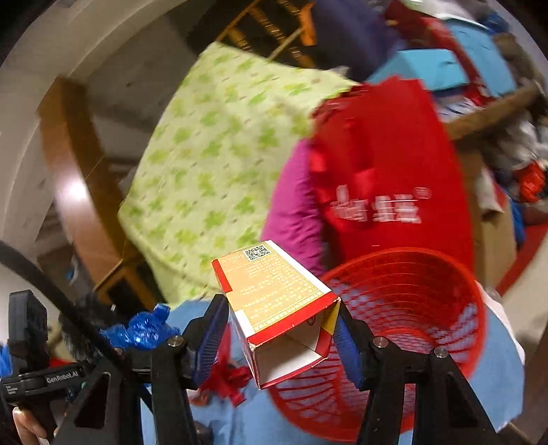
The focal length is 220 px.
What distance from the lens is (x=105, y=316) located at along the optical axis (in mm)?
863

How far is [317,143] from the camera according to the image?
1.283 ft

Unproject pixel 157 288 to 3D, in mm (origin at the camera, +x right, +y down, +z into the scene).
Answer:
(-742, 403, 1199)

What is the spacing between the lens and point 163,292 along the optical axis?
1201 millimetres

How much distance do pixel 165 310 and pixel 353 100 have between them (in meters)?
0.35

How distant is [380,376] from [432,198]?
212 millimetres

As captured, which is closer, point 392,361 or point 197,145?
point 392,361

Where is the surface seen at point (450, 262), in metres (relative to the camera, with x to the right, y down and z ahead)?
(0.190, 0.037, 0.175)

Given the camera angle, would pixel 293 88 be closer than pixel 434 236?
No

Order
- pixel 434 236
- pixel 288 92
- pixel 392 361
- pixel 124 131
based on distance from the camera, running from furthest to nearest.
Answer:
pixel 124 131
pixel 288 92
pixel 434 236
pixel 392 361

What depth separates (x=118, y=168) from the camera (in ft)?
10.66

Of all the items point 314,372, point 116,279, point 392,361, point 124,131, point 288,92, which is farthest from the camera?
point 124,131

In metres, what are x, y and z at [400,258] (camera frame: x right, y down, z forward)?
(0.166, 0.044, 0.249)

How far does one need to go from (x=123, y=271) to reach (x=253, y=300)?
50.31 inches

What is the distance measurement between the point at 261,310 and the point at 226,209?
1074 millimetres

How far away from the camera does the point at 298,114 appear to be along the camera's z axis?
1.980 ft

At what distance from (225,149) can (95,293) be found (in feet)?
3.97

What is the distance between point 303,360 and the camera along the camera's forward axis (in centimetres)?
11.5

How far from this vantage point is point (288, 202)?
0.42 meters

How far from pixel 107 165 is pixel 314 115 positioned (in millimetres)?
1595

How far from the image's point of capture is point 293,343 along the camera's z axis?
0.12 metres

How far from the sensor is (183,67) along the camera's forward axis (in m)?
2.38

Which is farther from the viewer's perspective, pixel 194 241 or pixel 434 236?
pixel 194 241
